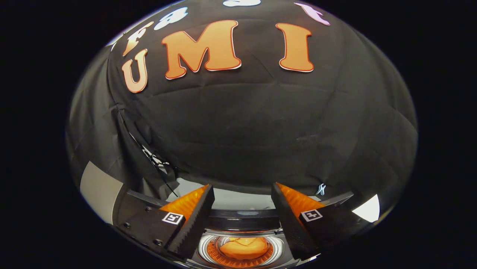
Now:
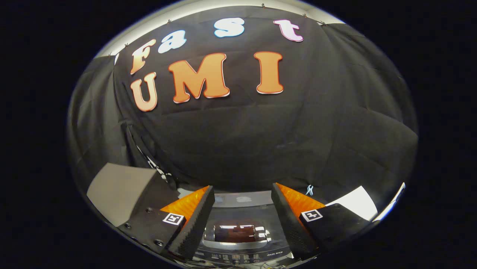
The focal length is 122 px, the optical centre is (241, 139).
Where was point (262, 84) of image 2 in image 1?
[286, 58]
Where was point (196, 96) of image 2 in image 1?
[195, 69]
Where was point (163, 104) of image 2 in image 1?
[154, 82]
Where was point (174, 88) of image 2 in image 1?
[167, 62]
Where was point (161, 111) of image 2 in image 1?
[152, 91]
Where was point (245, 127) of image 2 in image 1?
[260, 112]
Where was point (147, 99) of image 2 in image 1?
[137, 79]
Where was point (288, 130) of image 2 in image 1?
[314, 121]
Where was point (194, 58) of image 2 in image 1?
[195, 27]
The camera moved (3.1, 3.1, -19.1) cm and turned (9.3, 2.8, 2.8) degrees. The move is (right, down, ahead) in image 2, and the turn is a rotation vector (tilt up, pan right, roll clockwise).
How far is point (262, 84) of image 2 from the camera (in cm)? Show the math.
Match in image 1: (286, 58)
Lens distortion: too large to triangulate
Depth by eye ≈ 61.7 cm
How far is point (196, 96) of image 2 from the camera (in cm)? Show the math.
Match in image 1: (195, 69)
Lens distortion: too large to triangulate
Depth by eye ≈ 66.2 cm
